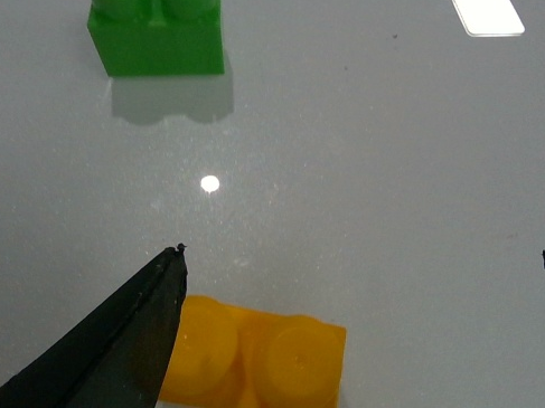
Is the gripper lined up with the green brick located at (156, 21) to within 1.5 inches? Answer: no
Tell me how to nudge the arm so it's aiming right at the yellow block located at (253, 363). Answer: left 1.0 inches and down 1.9 inches
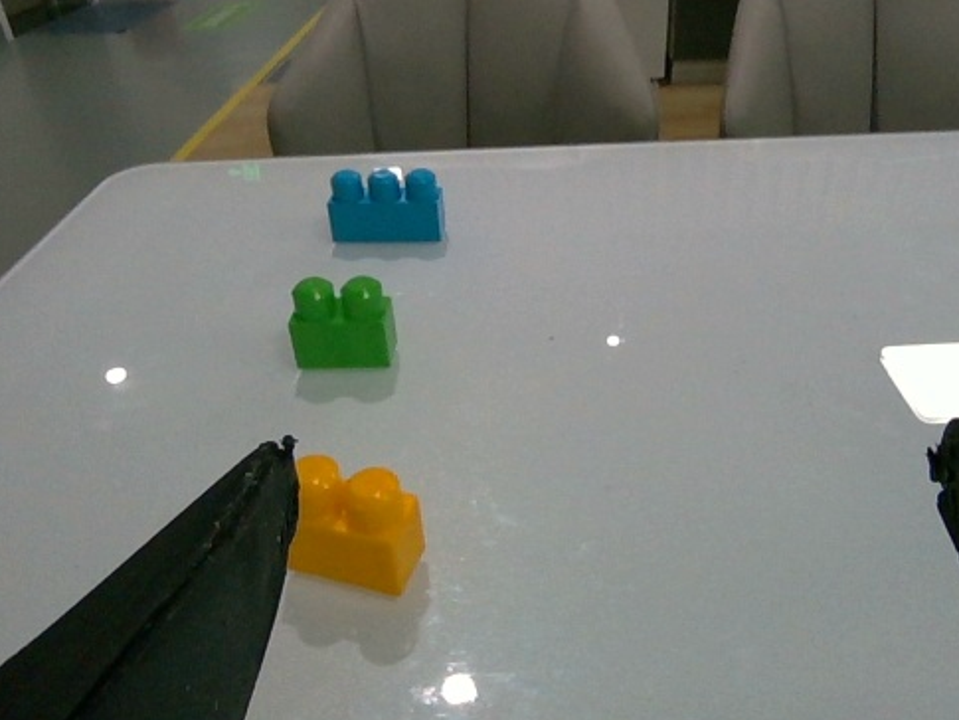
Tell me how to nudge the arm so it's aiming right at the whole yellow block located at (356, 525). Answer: left 3.4 inches and down 8.6 inches
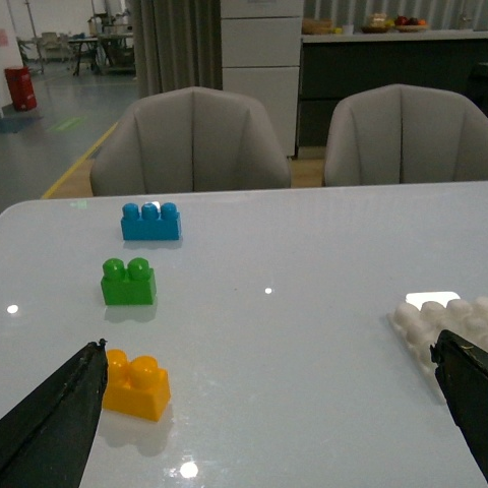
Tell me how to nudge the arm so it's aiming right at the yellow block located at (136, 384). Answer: left 3.4 inches and down 8.6 inches
